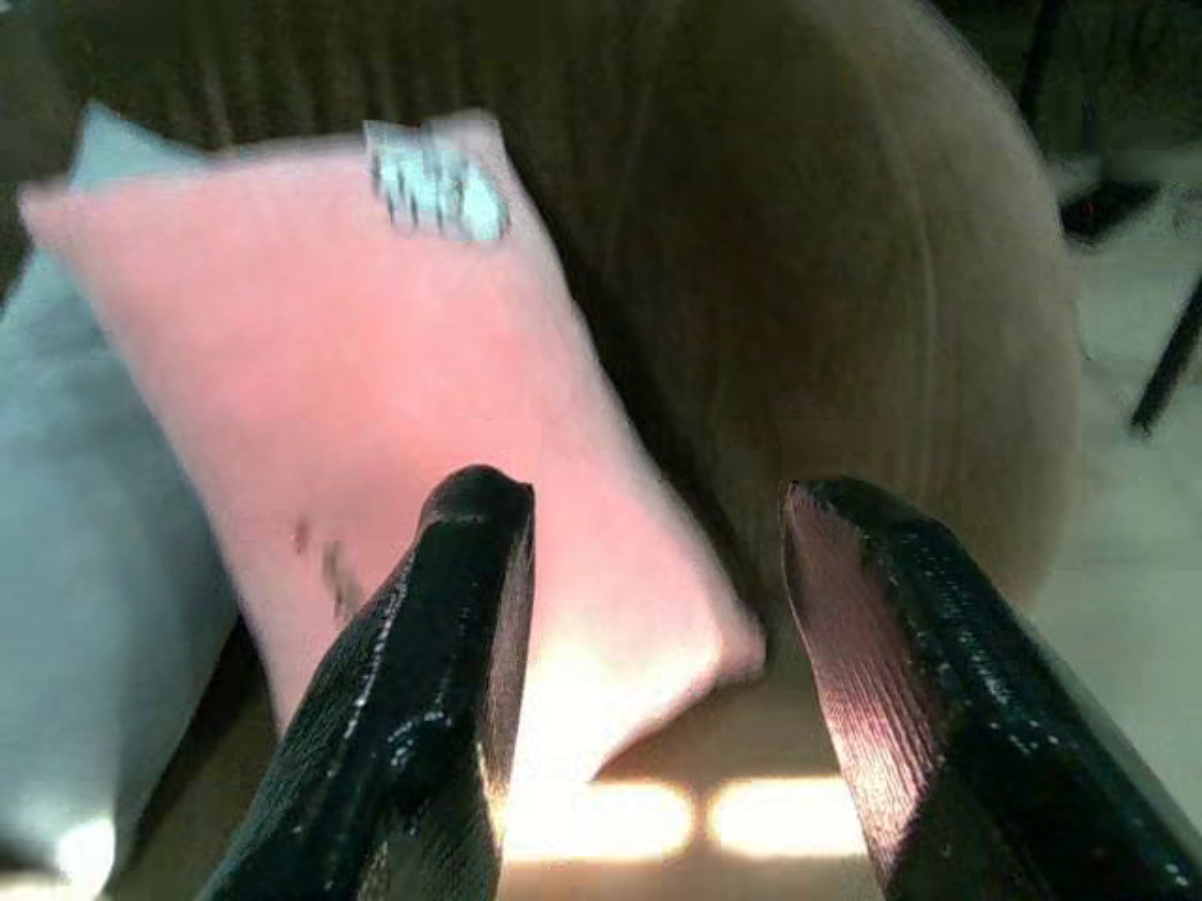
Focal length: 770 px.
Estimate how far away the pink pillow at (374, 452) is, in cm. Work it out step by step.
Actual span ~ 21.2 cm
Opposite edges: (216, 532), (590, 344)
Span in the image = sqrt((590 - 216)**2 + (532 - 344)**2) = 419 px
Depth = focal length * actual span / span in the image = 770 * 21.2 / 419 = 39.0 cm
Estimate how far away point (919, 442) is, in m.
0.358
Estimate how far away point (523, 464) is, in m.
0.374
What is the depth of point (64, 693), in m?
0.385
